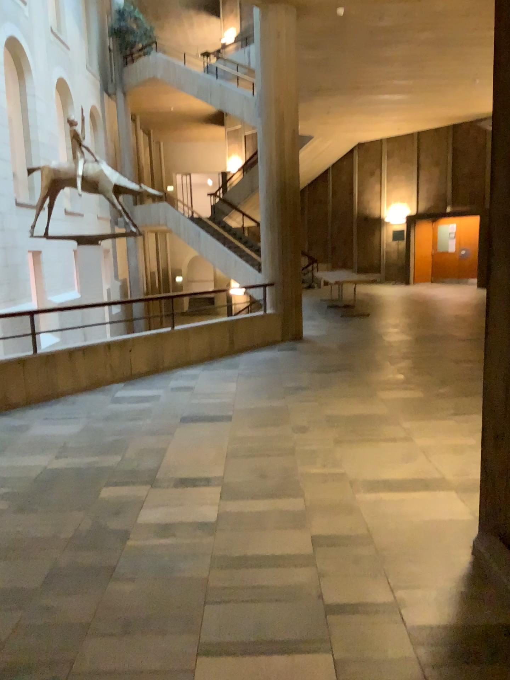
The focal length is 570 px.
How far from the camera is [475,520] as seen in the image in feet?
9.70

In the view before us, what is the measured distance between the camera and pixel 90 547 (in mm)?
2885

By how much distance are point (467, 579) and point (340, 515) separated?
789mm

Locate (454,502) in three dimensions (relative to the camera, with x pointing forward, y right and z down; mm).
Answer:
(3242, 1136, 941)

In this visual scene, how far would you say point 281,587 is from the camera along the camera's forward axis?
8.16 feet

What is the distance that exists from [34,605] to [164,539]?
0.71m

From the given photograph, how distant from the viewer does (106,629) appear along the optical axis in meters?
2.26

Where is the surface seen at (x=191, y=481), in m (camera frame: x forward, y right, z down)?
(3.65, -0.42, 0.92)

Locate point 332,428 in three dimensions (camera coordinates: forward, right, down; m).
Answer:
(4.60, 0.62, 0.73)

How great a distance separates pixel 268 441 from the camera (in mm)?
4344

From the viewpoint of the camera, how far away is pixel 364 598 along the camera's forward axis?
2406 millimetres

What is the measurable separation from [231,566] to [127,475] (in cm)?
133

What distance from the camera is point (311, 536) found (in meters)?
2.91

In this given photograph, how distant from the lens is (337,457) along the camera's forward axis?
3.98 m

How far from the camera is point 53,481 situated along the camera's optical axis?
3.71 meters

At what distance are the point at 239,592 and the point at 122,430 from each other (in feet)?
8.09
